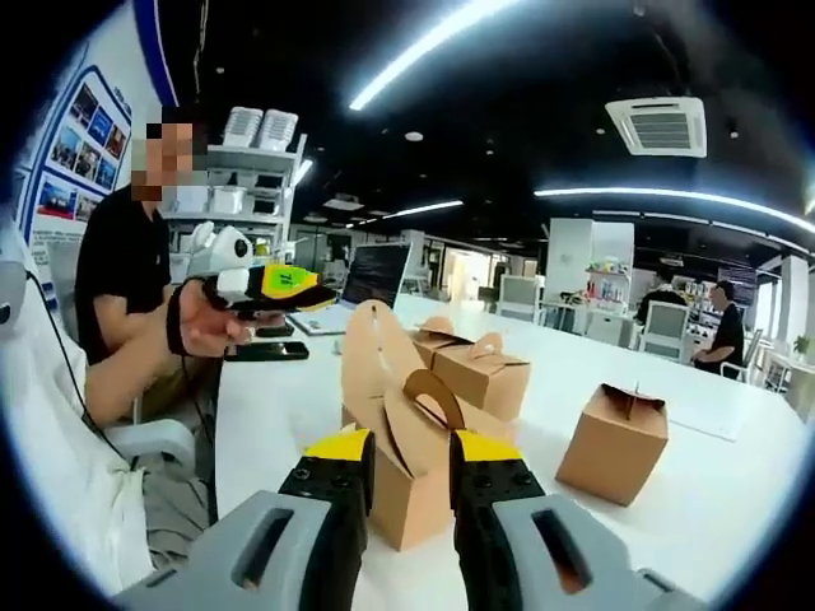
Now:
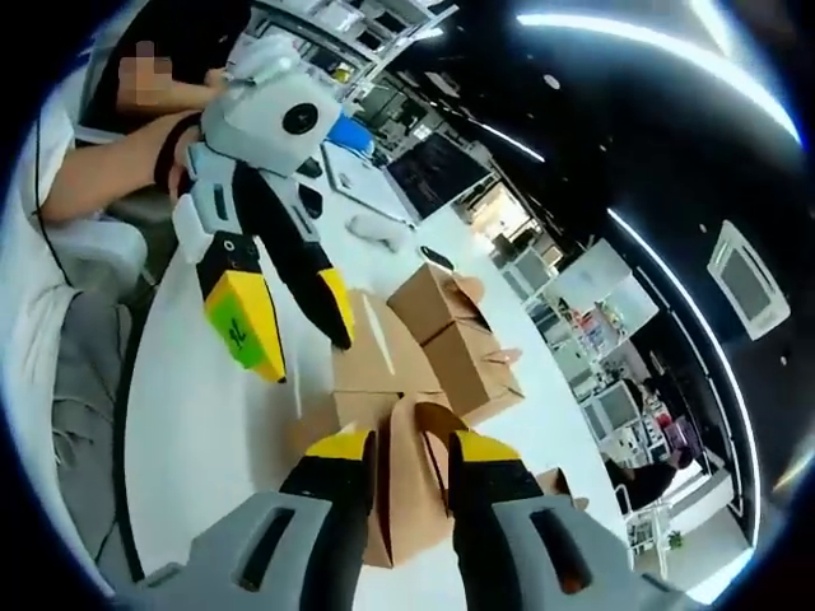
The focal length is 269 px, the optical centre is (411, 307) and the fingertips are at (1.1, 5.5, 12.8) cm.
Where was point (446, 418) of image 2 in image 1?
[439, 385]
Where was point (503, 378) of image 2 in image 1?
[495, 360]
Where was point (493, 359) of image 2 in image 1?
[480, 355]
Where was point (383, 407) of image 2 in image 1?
[385, 403]
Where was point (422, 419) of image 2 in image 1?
[413, 386]
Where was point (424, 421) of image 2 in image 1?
[416, 388]
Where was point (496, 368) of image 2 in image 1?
[486, 359]
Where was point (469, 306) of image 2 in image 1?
[444, 337]
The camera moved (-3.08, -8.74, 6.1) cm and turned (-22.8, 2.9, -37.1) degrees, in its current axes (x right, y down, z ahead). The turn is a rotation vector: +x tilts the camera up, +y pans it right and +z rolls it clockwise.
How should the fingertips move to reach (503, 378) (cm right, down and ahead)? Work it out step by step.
Match in image 1: (495, 360)
Lens distortion: small
Without the rotation = (495, 360) rotated by (22.8, -2.9, 37.1) degrees = (465, 293)
Parallax in y = 293 - 378 = -85 px
Pixels from centre = 293 - 307 = -14 px
Depth = (focal length * move down - pixels from centre * move ahead) / parallax = (269 * (-8.74) - (-14) * 6.1) / (-85) = (-2351.06 - (-85.4)) / (-85) = -2265.66 / (-85) = 26.7 cm
Right of the camera: about 9.7 cm
Down from the camera: about 7.6 cm
From the fingertips = (right, down, depth) - fingertips = (9.7, 7.6, 26.7) - (1.1, 5.5, 12.8) = (8.6, 2.1, 13.9) cm
Between the fingers? no
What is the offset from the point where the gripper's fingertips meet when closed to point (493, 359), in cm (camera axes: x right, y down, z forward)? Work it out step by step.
Match in image 1: (480, 355)
Lens distortion: small
Without the rotation = (480, 355) rotated by (22.8, -2.9, 37.1) degrees = (457, 281)
Parallax in y = 281 - 359 = -78 px
Pixels from centre = 281 - 307 = -26 px
Depth = (focal length * move down - pixels from centre * move ahead) / parallax = (269 * (-8.74) - (-26) * 6.1) / (-78) = (-2351.06 - (-158.6)) / (-78) = -2192.46 / (-78) = 28.1 cm
Right of the camera: about 8.9 cm
Down from the camera: about 5.8 cm
From the fingertips = (right, down, depth) - fingertips = (8.9, 5.8, 28.1) - (1.1, 5.5, 12.8) = (7.8, 0.3, 15.3) cm
Between the fingers? no
